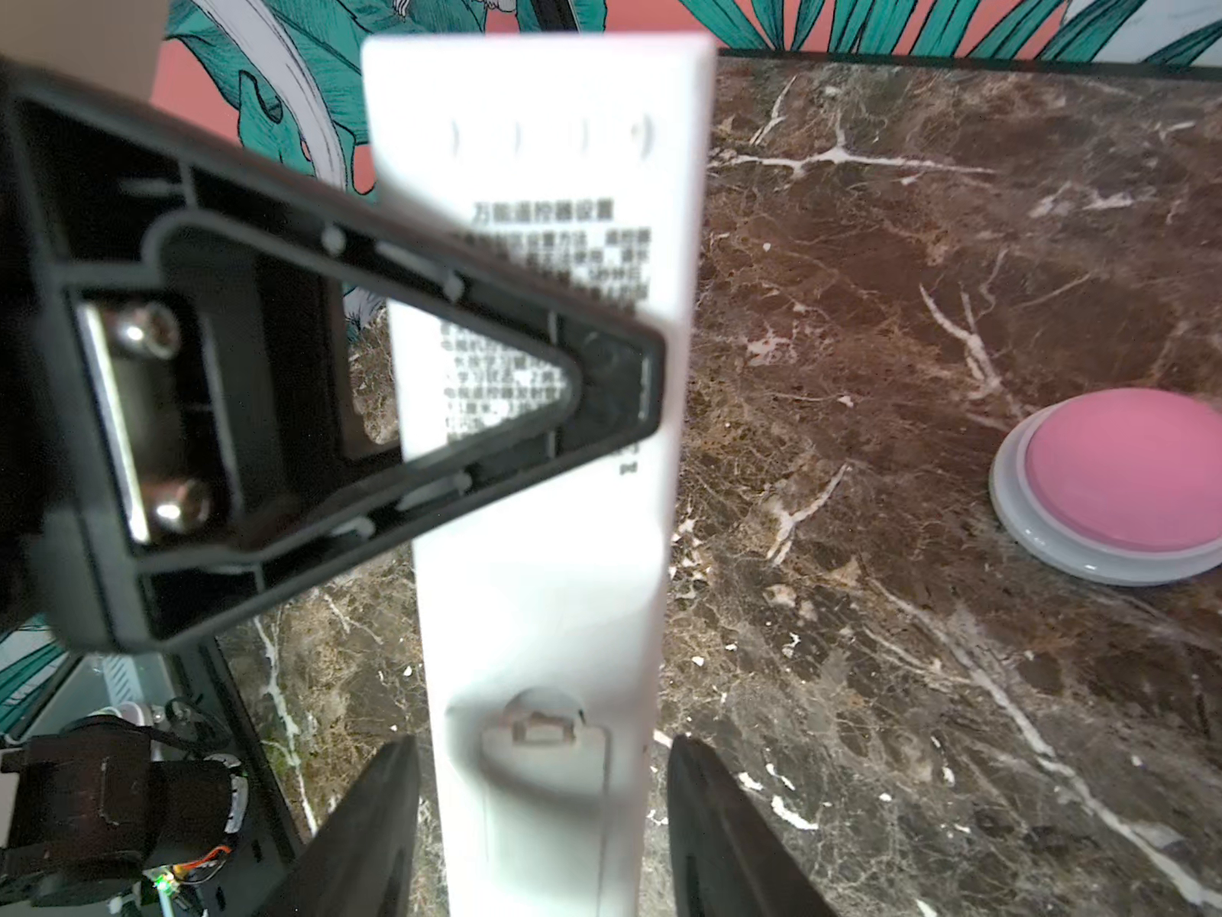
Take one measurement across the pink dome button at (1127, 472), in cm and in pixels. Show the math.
Actual span ≈ 8.3 cm
Opposite edges: (1127, 388), (1127, 585)
Span in the image = 585 − 388 = 197 px
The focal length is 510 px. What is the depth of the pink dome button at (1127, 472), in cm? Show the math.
Depth = focal length × actual span / span in the image = 510 × 8.3 / 197 = 21.5 cm
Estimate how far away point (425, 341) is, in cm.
7.9
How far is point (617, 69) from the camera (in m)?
0.068
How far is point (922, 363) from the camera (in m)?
0.307
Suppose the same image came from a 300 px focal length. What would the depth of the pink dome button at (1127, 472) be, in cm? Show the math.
Depth = focal length × actual span / span in the image = 300 × 8.3 / 197 = 12.6 cm
